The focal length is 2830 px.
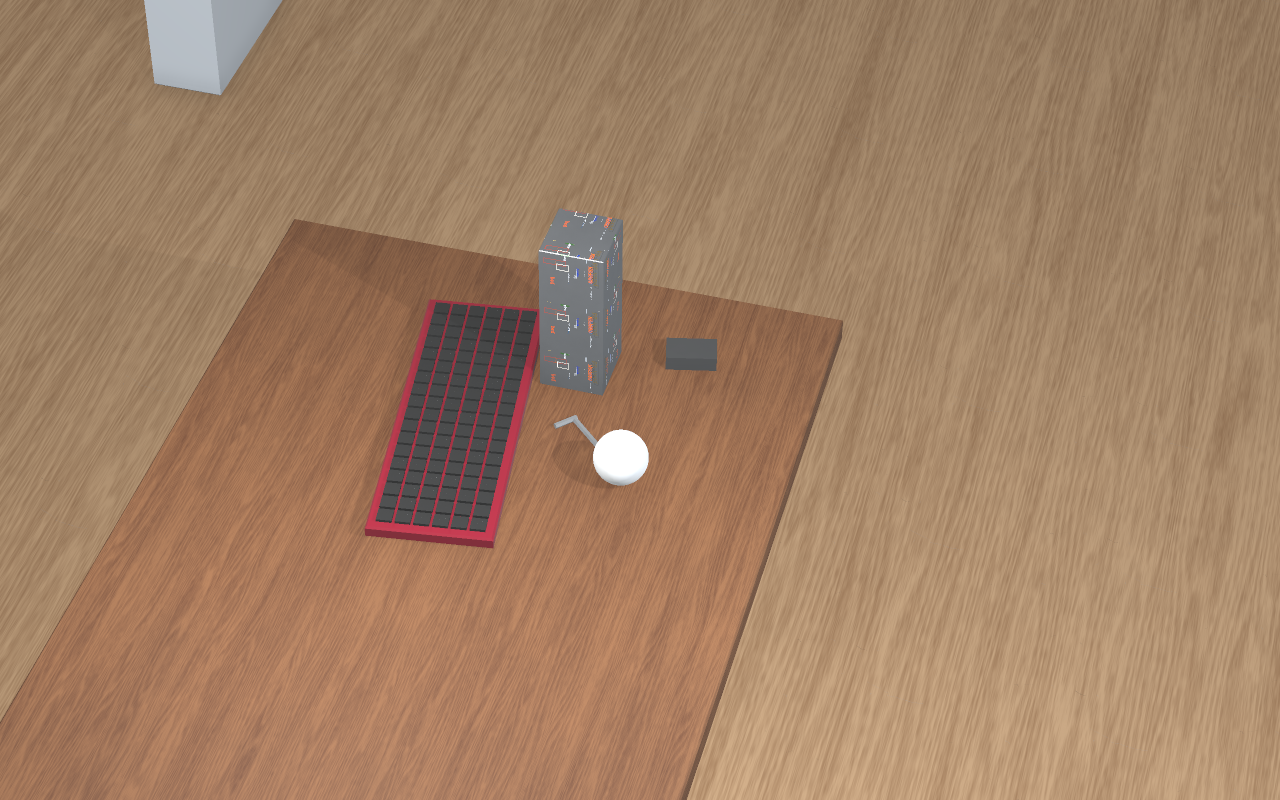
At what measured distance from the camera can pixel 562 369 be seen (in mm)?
2977

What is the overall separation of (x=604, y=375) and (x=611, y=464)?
0.15m

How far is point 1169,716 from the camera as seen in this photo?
11.429 ft

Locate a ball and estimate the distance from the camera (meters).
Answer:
[620, 457], 2.847 meters

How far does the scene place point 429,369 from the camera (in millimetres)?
2989

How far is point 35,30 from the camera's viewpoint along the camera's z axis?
14.879ft

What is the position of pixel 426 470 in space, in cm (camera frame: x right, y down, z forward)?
(-21.8, 7.2, 287.9)

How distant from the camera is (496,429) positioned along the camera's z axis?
2921mm

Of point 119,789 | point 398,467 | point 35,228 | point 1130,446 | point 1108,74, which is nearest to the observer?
point 119,789

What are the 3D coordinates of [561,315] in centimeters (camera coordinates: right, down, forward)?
(-8.1, -8.8, 292.7)

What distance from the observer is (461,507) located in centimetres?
283.5

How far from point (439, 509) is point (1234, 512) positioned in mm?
1352

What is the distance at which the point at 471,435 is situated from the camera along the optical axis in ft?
9.57

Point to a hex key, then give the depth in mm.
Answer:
(579, 426), 2945 mm

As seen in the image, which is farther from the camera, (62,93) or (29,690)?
(62,93)

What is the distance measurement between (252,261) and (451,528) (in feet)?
4.55

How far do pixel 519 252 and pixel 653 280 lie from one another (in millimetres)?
205

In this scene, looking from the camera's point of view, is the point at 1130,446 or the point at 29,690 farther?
the point at 1130,446

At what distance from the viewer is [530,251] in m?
4.14
